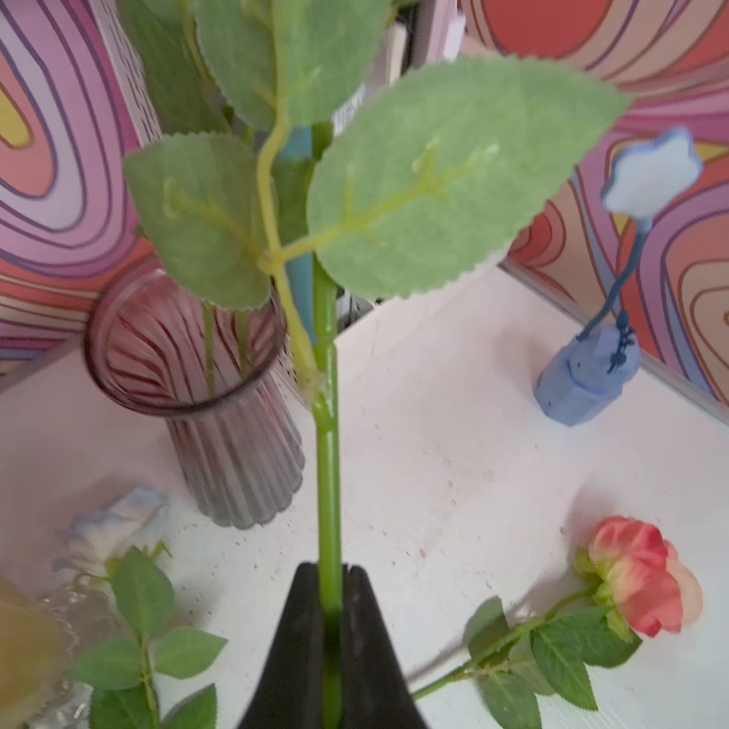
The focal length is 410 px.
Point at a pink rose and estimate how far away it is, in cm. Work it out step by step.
Pixel: (652, 590)
Edges: (603, 603), (676, 552)
Size in pixels = sqrt((676 - 603)^2 + (603 - 552)^2) = 89 px
Real size: about 6.3 cm
Distance = focal length * real size / size in pixels = 410 * 6.3 / 89 = 29.0 cm
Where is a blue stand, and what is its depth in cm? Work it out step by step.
Pixel: (579, 383)
Edges: (544, 412), (634, 334)
Size in pixels = sqrt((634 - 544)^2 + (412 - 334)^2) = 119 px
Real size: about 10.5 cm
Distance = focal length * real size / size in pixels = 410 * 10.5 / 119 = 36.2 cm
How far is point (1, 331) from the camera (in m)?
0.42
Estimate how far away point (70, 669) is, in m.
0.27
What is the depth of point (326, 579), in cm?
8.2
